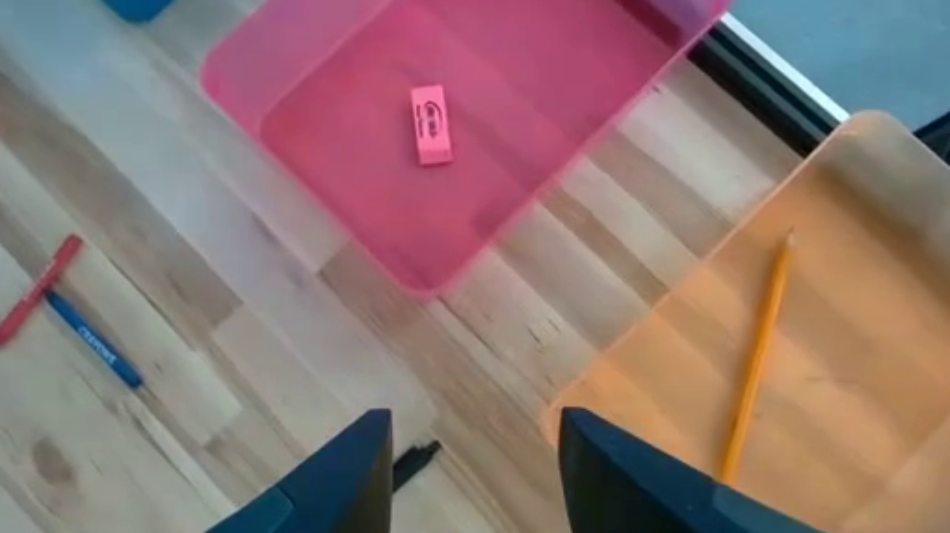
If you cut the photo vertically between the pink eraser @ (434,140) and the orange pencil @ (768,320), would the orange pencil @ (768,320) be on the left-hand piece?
No.
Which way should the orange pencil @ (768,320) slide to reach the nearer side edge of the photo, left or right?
Right.
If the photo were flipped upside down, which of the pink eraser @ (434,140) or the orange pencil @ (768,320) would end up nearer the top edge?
The orange pencil.
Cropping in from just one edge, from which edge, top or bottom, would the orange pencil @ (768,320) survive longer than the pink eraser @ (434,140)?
Top.
